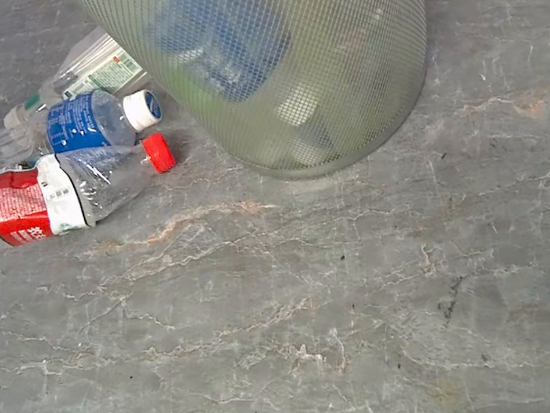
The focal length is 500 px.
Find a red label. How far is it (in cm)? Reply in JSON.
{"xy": [16, 194], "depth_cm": 41.5}
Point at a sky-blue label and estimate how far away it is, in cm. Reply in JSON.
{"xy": [76, 132], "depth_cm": 44.2}
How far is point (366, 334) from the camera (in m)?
0.359
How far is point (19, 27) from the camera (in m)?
0.634
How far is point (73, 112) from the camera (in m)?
0.445
